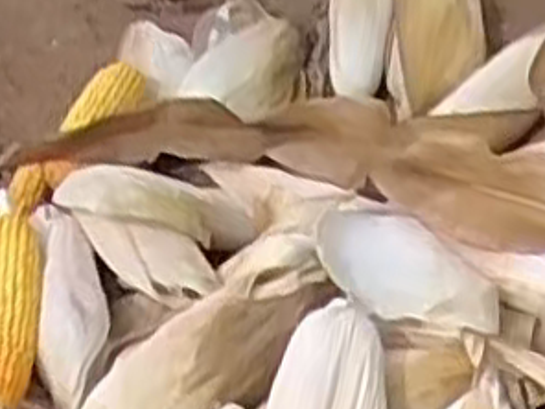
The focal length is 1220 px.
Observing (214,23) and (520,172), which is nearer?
(520,172)

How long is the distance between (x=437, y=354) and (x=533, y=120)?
271 mm

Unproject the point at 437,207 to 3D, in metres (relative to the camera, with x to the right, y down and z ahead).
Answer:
(0.139, 0.002, 1.018)

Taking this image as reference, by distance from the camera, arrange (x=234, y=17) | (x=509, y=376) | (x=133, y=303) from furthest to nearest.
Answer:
1. (x=234, y=17)
2. (x=133, y=303)
3. (x=509, y=376)

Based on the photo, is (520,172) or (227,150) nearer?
(520,172)

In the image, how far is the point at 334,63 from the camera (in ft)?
4.160

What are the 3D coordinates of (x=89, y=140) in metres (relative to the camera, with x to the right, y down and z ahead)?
(-0.185, -0.064, 1.242)

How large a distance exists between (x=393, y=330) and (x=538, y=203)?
0.504 feet

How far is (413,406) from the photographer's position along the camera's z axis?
37.91 inches

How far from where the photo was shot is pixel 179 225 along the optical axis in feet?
3.475

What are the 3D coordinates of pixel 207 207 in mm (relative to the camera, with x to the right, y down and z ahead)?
(-58, 2, 1084)

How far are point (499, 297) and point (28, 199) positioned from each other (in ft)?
1.657

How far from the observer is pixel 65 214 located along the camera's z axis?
3.737ft

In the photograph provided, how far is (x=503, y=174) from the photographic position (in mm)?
954

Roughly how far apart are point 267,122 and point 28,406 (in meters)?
0.344

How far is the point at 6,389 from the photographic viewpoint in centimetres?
101.8

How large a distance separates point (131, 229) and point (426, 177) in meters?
0.269

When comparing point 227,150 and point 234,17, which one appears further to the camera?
point 234,17

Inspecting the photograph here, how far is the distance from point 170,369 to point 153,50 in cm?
50.1

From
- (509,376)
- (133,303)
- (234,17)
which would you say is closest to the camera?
(509,376)

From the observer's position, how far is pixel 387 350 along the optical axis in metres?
0.974

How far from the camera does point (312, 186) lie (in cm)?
111.5

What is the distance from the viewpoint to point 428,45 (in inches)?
45.87
